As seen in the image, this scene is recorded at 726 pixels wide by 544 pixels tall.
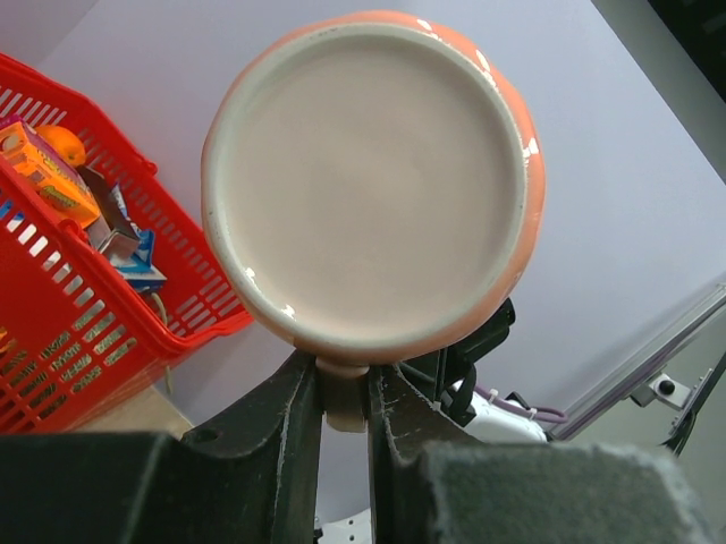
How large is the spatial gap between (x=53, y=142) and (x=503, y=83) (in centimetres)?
73.2

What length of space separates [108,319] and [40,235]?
3.86 inches

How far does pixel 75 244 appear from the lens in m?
0.396

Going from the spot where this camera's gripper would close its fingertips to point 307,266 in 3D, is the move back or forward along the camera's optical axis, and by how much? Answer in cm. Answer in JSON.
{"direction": "back", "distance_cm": 4.8}

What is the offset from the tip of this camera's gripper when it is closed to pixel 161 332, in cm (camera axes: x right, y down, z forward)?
(-18.5, 2.8, 25.9)

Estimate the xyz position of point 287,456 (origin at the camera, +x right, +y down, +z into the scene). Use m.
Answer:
(-0.013, 0.029, 0.071)

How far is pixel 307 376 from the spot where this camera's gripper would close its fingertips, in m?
0.042

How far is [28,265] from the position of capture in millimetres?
417

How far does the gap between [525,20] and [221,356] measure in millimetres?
737

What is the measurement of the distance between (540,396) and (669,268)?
1.011ft

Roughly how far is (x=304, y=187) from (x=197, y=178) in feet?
2.261

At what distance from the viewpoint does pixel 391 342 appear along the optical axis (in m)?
0.098

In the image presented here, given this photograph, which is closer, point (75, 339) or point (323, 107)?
point (323, 107)

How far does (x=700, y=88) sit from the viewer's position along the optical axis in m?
2.185

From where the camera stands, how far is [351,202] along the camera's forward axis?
0.315 feet

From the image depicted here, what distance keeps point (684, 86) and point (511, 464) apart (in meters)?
2.827

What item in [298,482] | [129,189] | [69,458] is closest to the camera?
[69,458]

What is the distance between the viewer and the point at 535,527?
30 millimetres

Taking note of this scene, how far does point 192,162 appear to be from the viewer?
714 millimetres

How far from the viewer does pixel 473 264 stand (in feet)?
0.309

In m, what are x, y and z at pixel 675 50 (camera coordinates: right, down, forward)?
(1.506, -1.112, 2.157)

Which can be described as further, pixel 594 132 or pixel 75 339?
pixel 594 132

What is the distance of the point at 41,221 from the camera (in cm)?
39.9

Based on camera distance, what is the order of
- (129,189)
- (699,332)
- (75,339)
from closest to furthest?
(75,339) < (129,189) < (699,332)

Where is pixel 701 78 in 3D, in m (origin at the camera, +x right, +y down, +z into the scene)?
(1.651, -0.981, 2.179)

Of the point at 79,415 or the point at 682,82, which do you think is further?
the point at 682,82

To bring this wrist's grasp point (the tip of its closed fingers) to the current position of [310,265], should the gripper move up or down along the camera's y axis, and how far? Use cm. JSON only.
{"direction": "up", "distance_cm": 2.7}
